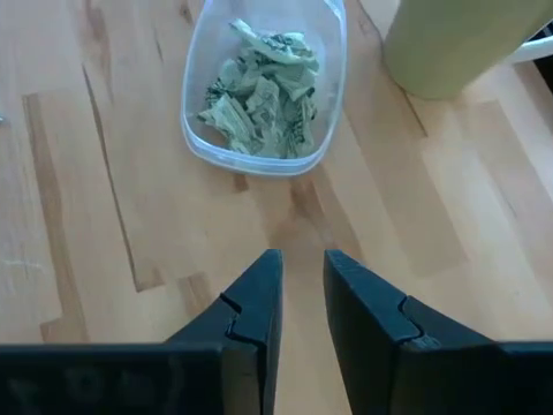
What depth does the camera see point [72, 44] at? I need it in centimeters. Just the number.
27.2
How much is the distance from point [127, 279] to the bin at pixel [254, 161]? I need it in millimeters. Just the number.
107
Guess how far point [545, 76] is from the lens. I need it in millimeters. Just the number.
315
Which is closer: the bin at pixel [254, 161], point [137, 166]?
bin at pixel [254, 161]
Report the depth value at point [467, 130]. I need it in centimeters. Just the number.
29.3
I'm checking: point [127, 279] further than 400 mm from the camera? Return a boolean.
false
